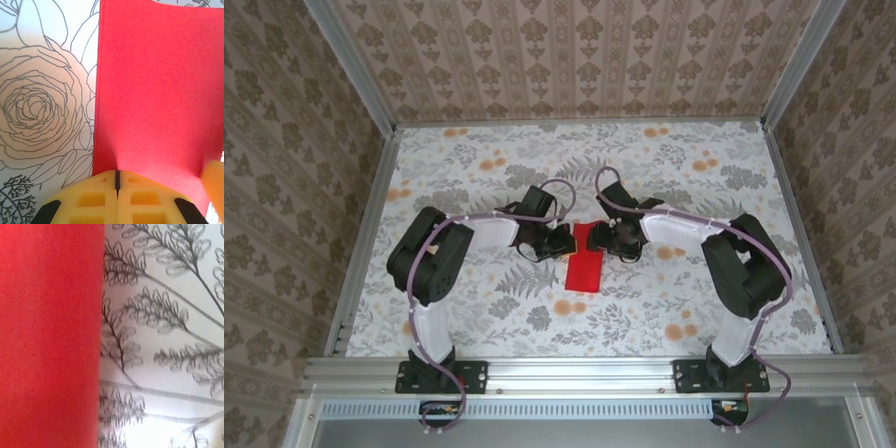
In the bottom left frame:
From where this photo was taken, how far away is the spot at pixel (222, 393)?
0.095 m

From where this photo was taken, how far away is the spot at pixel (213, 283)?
0.088 m

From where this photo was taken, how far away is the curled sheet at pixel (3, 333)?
0.092 m

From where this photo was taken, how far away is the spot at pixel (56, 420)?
0.094 m

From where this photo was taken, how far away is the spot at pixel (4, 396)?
0.095 m

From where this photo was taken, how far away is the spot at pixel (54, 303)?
0.086 m

